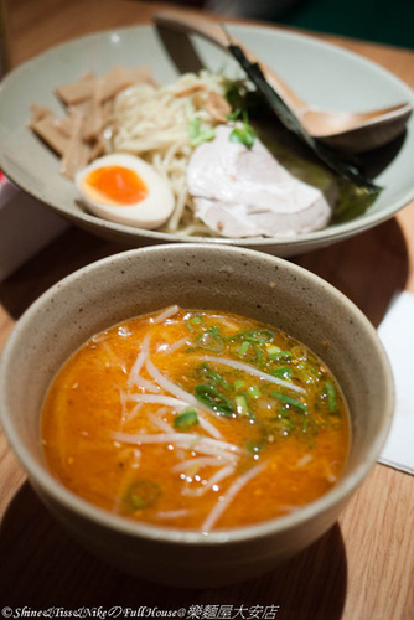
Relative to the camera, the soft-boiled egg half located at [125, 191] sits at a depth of 458 mm.
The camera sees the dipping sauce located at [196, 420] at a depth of 334 mm.
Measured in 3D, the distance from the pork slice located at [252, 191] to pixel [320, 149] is 47 mm.
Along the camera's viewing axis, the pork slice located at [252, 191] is 471 mm out.
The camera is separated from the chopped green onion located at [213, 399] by 344 mm.
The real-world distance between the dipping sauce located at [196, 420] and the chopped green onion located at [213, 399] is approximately 14 mm.
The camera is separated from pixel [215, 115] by 511 mm.
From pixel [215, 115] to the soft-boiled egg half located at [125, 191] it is 86 mm.
